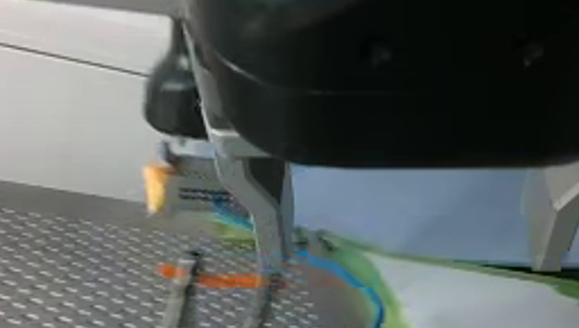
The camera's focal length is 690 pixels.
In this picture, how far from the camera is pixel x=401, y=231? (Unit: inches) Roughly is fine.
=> 32 inches
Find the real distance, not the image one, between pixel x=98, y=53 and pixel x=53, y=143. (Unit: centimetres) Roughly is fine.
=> 15 centimetres
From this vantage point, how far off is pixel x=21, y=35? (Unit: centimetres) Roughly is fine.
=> 105 centimetres
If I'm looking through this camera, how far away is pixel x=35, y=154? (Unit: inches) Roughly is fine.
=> 43 inches
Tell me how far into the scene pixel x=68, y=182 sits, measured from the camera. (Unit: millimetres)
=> 1115 millimetres
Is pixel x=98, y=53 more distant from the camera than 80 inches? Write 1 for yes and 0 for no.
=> 0
